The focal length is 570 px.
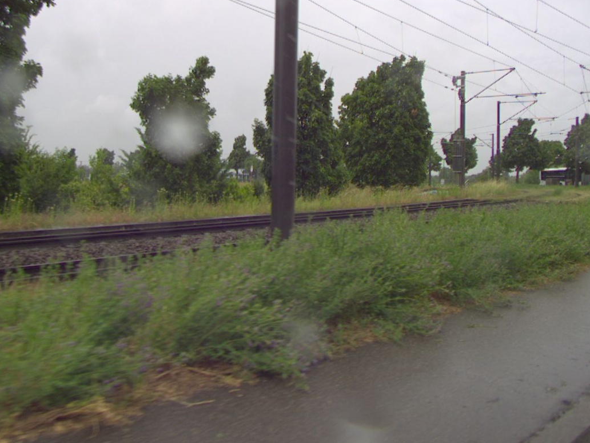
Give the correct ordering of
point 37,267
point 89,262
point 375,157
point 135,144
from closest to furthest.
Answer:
1. point 37,267
2. point 89,262
3. point 375,157
4. point 135,144

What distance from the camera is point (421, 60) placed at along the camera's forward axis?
41565 millimetres

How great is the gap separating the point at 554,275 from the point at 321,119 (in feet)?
73.9

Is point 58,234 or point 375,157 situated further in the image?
point 375,157

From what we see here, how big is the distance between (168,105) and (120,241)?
13.4 metres

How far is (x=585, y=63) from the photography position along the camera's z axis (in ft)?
107

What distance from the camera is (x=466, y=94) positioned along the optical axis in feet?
115

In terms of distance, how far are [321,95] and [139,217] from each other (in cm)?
1761

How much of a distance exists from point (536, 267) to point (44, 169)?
33009 millimetres

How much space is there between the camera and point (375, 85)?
39395 millimetres

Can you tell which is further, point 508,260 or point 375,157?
point 375,157

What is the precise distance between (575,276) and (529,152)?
8280cm

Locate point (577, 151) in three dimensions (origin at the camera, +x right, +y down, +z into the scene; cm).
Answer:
(3431, -849, 7612)

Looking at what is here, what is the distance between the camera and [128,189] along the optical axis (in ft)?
134

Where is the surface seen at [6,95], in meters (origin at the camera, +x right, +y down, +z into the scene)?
(-8.46, -3.52, 15.43)

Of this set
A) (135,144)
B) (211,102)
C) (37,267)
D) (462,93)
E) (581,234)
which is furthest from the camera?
(135,144)

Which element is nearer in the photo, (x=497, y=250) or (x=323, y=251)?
(x=323, y=251)

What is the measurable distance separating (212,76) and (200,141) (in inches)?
108

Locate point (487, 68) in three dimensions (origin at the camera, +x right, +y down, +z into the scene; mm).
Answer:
(11102, -8605, 34791)

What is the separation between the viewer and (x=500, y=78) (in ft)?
114

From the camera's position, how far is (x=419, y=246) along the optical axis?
6.57 meters

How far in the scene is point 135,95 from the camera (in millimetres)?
21705

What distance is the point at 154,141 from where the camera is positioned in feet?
73.6
